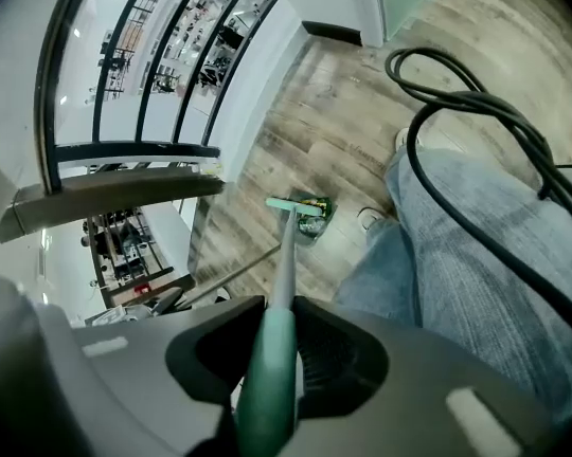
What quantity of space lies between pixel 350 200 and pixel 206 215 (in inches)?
46.46

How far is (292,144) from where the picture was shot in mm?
778

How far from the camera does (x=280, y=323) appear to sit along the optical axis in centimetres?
8.7

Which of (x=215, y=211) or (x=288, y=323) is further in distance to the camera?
(x=215, y=211)

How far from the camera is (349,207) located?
72.9cm

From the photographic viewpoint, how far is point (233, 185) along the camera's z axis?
106.6cm

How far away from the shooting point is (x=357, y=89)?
0.548 meters

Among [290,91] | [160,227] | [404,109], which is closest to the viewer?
[404,109]

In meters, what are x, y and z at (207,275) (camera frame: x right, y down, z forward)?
(-0.859, 0.523, 1.621)

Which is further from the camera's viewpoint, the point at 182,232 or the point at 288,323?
the point at 182,232

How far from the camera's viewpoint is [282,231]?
3.138 ft

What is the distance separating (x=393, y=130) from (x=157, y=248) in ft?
11.862

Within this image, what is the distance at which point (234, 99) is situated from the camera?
0.761 metres

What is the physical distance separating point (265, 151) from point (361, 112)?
1.799 ft

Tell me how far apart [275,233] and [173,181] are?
0.673 meters

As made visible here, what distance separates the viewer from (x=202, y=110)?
92.00 inches

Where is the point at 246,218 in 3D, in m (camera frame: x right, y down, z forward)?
(-0.273, -0.069, 1.081)
